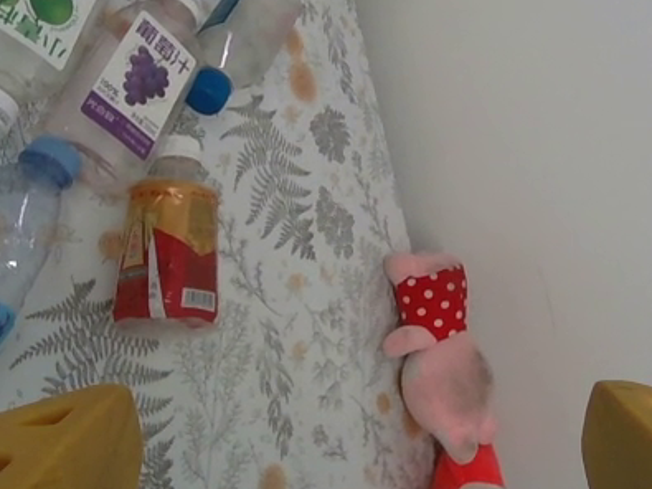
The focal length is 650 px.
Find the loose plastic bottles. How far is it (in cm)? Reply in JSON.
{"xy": [167, 255], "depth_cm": 39.9}
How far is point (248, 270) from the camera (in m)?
0.52
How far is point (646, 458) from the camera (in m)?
0.08
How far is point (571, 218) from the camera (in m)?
0.68
